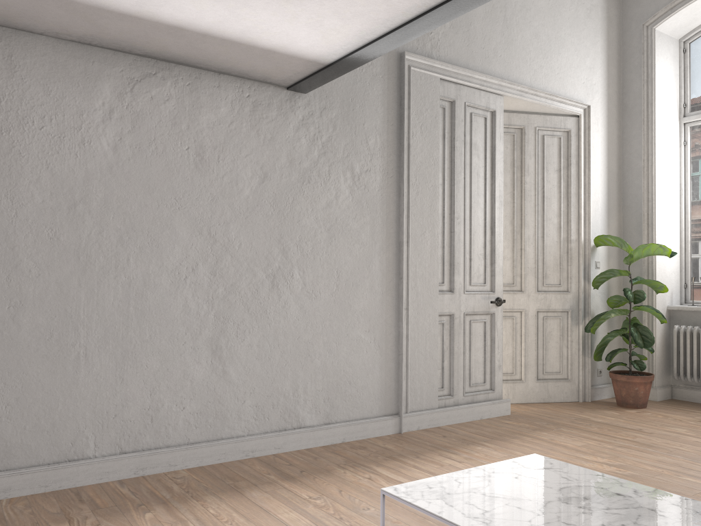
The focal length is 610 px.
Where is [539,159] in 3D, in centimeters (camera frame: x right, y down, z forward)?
(184, -106, 593)

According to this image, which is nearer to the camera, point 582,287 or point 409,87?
point 409,87

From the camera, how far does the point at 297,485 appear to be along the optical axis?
3398 millimetres

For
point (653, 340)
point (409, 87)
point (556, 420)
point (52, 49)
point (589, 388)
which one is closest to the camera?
point (52, 49)

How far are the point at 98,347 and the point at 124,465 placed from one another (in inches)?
27.3

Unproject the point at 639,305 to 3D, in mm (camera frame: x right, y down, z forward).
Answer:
(2744, 357, 5773)

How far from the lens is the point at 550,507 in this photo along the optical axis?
2016mm

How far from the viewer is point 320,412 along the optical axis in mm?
4251

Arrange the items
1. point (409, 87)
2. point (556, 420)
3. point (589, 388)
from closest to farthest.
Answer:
point (409, 87)
point (556, 420)
point (589, 388)

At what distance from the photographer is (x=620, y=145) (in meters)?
6.38

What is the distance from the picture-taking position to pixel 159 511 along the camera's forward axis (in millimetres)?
2983

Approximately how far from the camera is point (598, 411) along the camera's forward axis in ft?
18.0

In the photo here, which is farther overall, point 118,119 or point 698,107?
point 698,107

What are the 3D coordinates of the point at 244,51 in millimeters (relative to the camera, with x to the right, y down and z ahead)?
(-610, -1248, 3500)

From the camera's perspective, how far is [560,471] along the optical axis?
2.40 m

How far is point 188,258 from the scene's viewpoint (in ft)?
12.3

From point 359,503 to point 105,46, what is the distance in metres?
2.87

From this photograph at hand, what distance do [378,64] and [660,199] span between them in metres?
3.39

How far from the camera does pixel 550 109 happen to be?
585 cm

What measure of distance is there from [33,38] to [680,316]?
19.8ft

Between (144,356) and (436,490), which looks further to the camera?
(144,356)

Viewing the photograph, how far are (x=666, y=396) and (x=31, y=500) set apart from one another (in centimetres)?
566

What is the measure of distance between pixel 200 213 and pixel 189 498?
1.66 m
